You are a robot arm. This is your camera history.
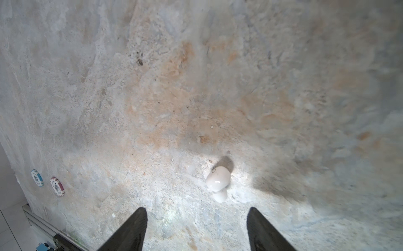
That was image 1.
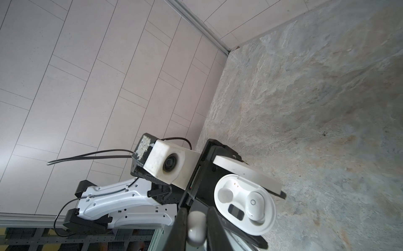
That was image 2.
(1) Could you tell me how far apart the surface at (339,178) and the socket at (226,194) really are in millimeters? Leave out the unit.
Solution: 315
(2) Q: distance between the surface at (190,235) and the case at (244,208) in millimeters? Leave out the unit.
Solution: 71
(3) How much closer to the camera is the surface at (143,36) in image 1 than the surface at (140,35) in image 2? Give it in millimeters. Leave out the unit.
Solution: 526
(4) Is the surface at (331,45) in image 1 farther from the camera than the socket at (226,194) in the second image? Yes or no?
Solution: no
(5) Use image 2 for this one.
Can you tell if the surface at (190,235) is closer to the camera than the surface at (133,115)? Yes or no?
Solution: yes
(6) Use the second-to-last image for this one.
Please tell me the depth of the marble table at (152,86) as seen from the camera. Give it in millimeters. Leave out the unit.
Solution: 125
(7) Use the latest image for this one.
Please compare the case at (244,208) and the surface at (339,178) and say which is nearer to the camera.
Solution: case at (244,208)
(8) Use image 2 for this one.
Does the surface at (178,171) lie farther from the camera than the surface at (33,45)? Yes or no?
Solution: no
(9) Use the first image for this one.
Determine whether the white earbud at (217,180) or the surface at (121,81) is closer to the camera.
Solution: white earbud at (217,180)
